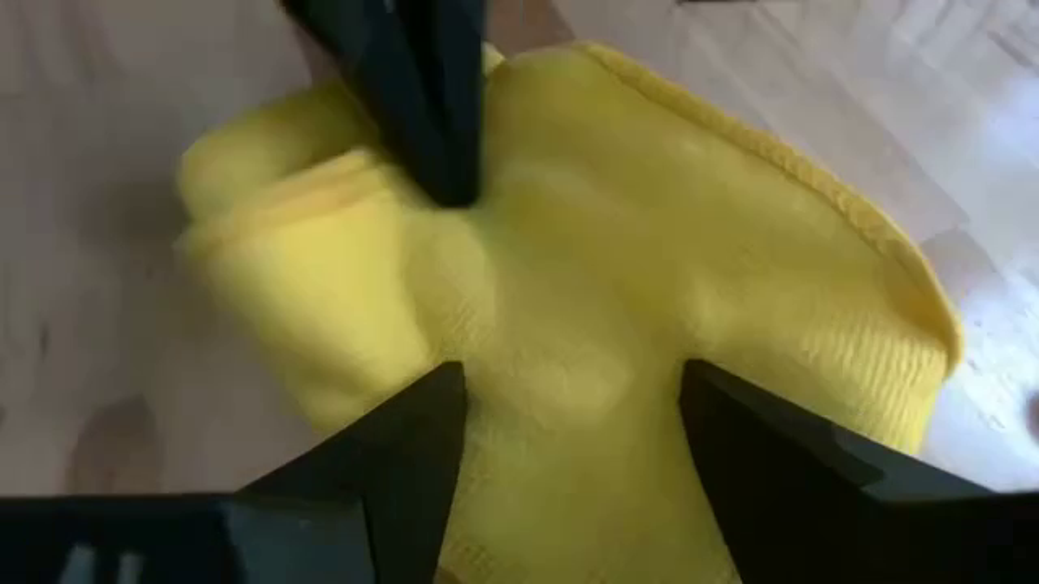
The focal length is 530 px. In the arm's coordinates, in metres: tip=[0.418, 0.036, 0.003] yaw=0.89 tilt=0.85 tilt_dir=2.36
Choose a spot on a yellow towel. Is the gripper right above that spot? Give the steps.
Yellow towel: pixel (617, 309)
Going straight down, the gripper lands at: (576, 383)
Offset right in the image ≈ 0.009 m
Offset up in the image ≈ 0.015 m
Image right, in the arm's axes = (cos(yaw), sin(yaw)) = (cos(0.89), sin(0.89)) = (0.629, 0.777)
Image up, in the arm's axes = (-sin(yaw), cos(yaw)) = (-0.777, 0.629)
Move = offset right · image right + offset up · image up = 0.009 · (0.629, 0.777) + 0.015 · (-0.777, 0.629) = (-0.006, 0.016) m
Target = tip + move = (0.418, 0.036) + (-0.006, 0.016) = (0.412, 0.052) m
Length of the move = √((-0.006)² + 0.016²) = 0.017 m
Lined up (within 0.02 m)? 0.017 < 0.02, so yes
